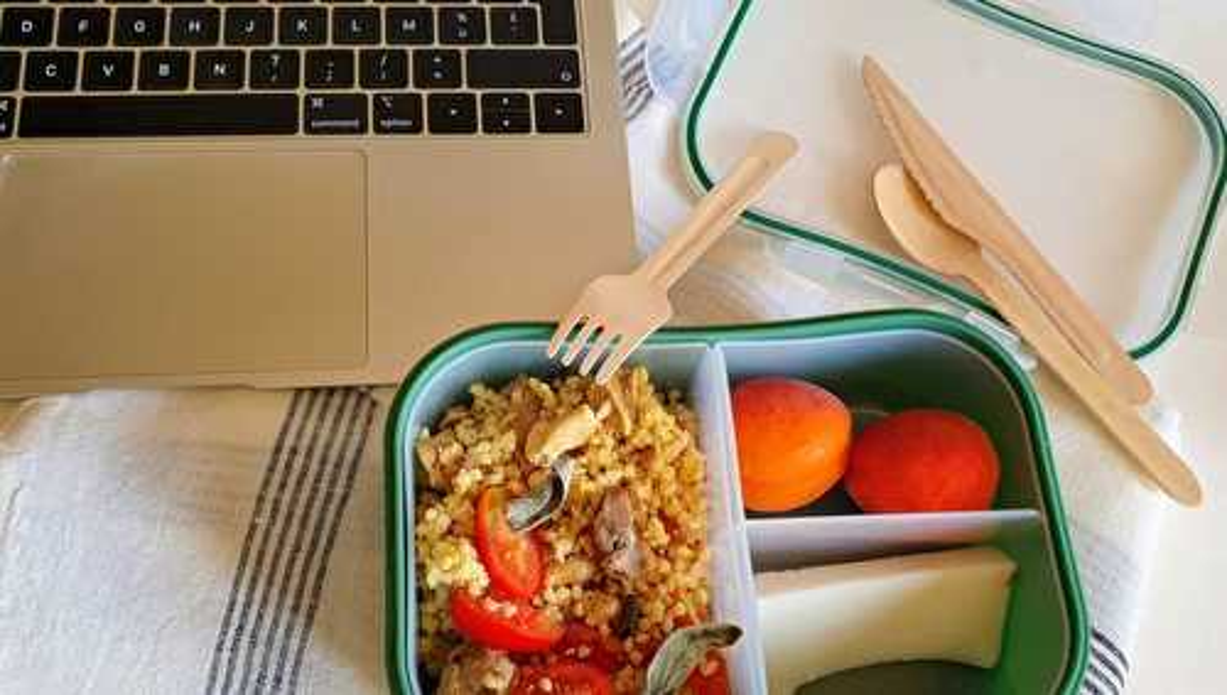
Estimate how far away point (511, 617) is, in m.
0.479
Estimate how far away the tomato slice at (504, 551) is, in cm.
49.0
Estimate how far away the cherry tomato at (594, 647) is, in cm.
49.1
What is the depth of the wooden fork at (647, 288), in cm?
52.3
